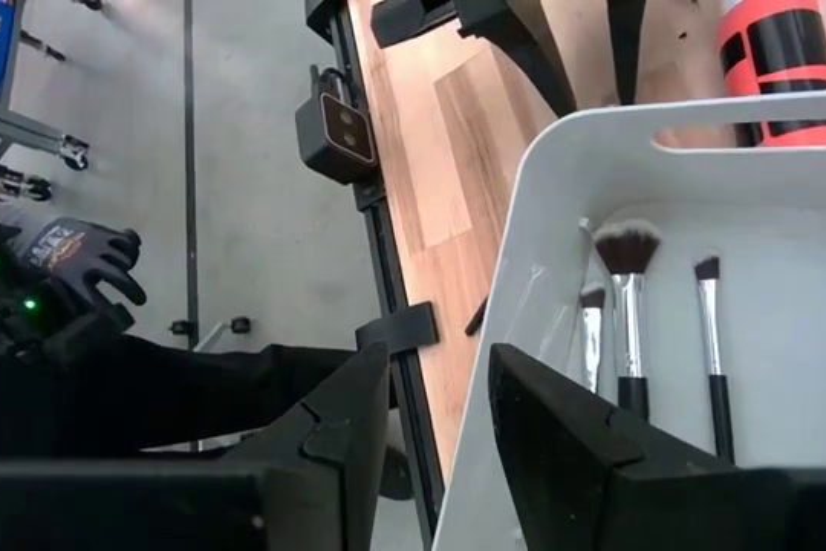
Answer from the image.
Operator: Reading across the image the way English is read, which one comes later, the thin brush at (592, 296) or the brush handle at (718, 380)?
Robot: The brush handle.
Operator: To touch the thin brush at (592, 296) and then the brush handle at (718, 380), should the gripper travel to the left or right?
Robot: Right.
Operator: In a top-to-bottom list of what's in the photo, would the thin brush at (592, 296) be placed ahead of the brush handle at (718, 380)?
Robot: Yes.
